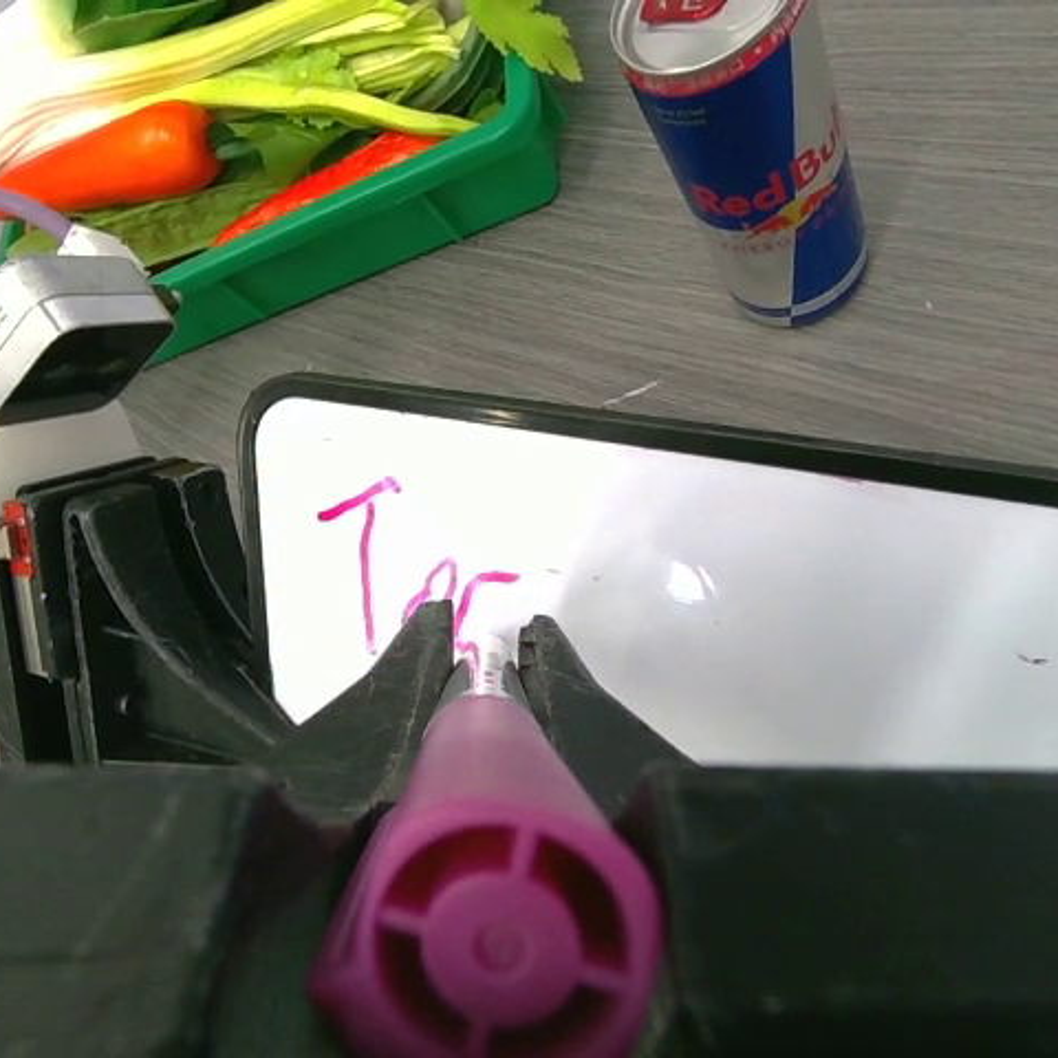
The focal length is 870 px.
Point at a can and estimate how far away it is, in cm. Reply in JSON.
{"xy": [730, 76], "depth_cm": 21.5}
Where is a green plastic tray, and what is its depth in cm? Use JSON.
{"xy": [494, 170], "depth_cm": 37.1}
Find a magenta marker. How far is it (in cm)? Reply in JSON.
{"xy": [494, 926], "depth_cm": 4.6}
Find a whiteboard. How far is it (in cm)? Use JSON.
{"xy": [779, 616], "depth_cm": 16.5}
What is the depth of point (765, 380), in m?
0.32
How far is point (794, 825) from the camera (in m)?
0.03
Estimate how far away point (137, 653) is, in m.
0.24
